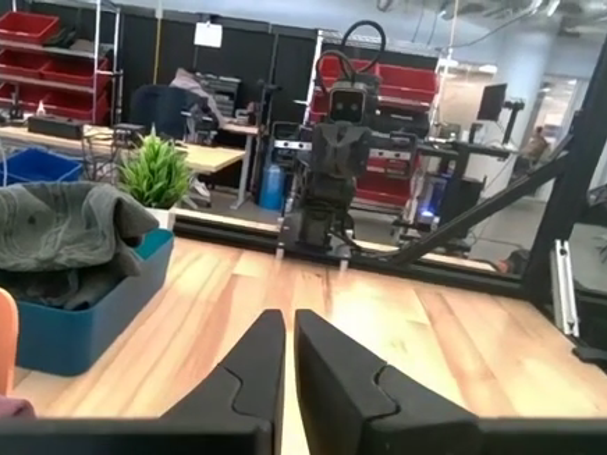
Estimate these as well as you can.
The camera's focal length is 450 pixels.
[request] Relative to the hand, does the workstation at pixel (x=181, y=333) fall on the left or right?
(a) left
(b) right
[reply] (a)
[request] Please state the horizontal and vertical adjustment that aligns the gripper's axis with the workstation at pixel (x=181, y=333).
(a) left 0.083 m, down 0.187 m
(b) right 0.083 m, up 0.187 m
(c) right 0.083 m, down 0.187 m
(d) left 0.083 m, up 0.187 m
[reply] (a)
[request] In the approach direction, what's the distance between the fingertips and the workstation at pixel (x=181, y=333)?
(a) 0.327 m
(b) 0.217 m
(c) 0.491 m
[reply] (a)
